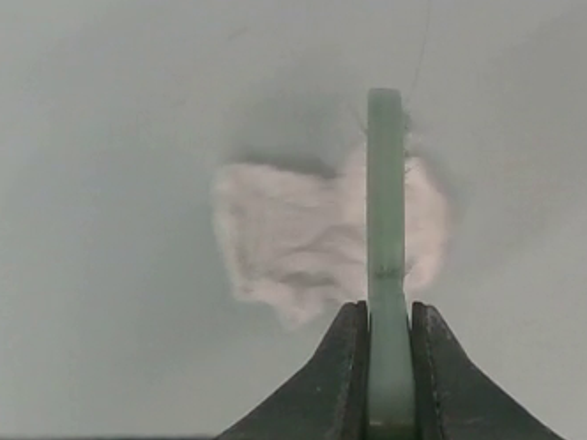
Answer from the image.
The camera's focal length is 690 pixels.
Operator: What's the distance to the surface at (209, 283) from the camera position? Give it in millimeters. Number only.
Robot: 378
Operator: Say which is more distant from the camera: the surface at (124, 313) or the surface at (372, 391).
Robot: surface at (124, 313)
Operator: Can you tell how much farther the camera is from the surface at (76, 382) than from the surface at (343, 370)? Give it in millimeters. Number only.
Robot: 263
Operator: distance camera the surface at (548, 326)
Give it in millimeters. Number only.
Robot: 387
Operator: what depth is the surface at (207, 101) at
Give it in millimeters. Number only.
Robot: 394
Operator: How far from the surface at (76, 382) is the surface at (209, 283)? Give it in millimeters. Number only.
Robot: 82
